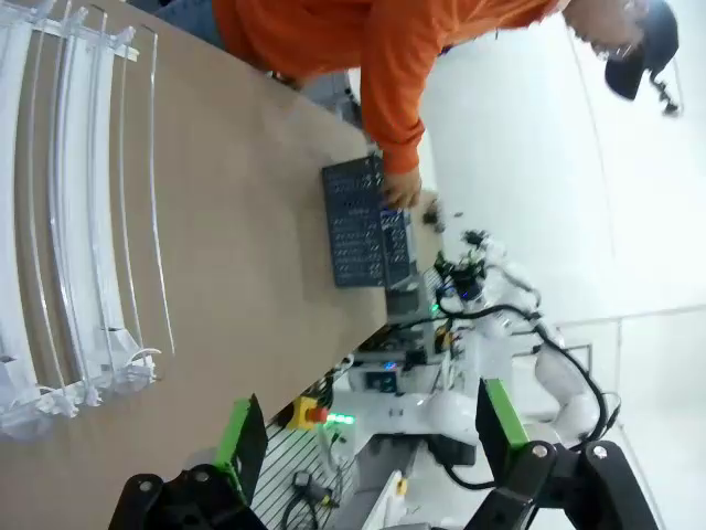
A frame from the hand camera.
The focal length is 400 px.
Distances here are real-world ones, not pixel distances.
Tell me how far it is between the point at (x=82, y=171) and the point at (x=632, y=359).
Answer:
4.66 metres
Assess if the point at (x=82, y=171) is at a larger distance from the camera than the point at (x=649, y=204).
Answer:
No
What's the camera's distance to the point at (x=75, y=298)?
Answer:
0.31 metres
Quick check: how far is the point at (x=649, y=204) from the point at (x=75, y=298)?
Answer:
4.66 metres
How far off is the point at (x=447, y=362) from the point at (x=429, y=177)?
Answer:
1.55 metres
